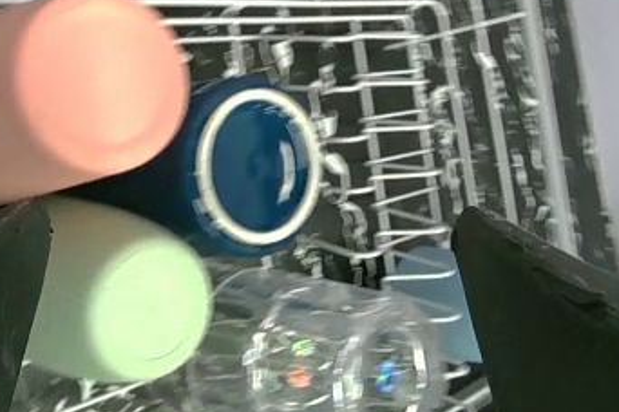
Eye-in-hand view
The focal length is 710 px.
Which object has the smaller distance to the gripper's fingertips, the blue cup near (234, 185) or the rack near (411, 53)?
a: the rack b: the blue cup
b
In the photo, does the pink cup near (49, 94) lie right or left of the rack near (411, 53)?
a: left b: right
a
From the camera's viewpoint, does the rack near (411, 53) sit closer or farther than the pink cup near (49, 94)?
a: farther b: closer
a
Looking at the picture, is the blue cup near (234, 185) down or up from the pink cup near (49, 94)? Just say which.
a: up b: down
b
